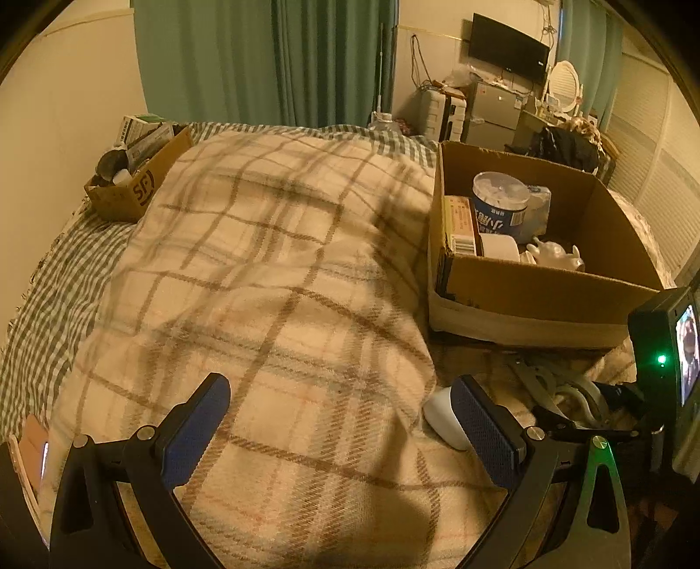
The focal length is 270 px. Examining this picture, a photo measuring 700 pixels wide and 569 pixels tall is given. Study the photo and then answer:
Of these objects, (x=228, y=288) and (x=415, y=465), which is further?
(x=228, y=288)

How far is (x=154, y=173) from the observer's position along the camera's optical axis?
13.83 inches

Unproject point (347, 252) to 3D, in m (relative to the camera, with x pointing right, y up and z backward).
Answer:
(0.006, 0.036, -0.204)

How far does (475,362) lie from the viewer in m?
0.212

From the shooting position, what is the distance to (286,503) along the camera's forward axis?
8.2 cm

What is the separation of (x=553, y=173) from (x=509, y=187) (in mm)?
86

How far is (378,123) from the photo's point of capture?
1424mm

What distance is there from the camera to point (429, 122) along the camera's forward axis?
1.496 metres

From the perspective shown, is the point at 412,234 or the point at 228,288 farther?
the point at 412,234

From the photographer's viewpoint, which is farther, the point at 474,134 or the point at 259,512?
the point at 474,134

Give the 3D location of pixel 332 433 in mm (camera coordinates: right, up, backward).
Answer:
(-3, -60, -110)

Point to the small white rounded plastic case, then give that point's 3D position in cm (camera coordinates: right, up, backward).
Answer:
(439,417), at (6.5, -7.6, -15.3)

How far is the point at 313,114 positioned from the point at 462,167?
2200mm

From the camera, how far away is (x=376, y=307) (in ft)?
0.552

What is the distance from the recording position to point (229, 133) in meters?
0.331

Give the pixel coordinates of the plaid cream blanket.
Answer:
(271, 262)

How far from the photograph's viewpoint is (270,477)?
0.089 m

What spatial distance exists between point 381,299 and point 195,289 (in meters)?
0.119

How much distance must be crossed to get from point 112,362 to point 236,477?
3.99 inches
